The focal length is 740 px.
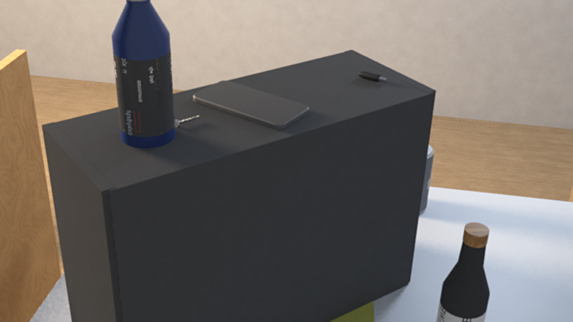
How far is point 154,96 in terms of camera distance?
0.825 meters

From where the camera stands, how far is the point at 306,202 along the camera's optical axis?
0.954m

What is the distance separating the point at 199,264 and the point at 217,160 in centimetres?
13.7

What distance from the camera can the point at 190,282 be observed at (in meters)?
0.893

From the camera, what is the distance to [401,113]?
0.989 meters

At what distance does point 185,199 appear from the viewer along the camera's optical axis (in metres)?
0.835

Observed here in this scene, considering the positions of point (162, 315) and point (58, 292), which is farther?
point (58, 292)

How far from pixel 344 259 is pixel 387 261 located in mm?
95

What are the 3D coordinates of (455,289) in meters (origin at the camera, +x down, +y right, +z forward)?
(0.161, 0.210, 0.929)

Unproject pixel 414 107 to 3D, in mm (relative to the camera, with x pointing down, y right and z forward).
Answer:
(-72, 171, 999)

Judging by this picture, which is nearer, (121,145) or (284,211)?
(121,145)

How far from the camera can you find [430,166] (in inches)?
51.47

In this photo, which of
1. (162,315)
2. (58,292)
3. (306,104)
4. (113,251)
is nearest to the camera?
(113,251)

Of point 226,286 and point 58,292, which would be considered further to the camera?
point 58,292

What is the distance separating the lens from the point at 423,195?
1330 mm

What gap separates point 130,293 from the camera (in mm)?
846

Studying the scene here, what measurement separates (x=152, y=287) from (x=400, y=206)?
0.392 metres

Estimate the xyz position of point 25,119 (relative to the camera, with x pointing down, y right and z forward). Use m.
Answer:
(-0.084, -0.520, 1.483)

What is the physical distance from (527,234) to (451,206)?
144 mm

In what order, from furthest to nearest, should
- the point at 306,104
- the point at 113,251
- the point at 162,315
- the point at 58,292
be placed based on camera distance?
the point at 58,292 > the point at 306,104 > the point at 162,315 > the point at 113,251

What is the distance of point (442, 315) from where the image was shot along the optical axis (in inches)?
37.62

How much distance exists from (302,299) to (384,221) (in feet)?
0.534

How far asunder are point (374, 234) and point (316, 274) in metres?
0.107
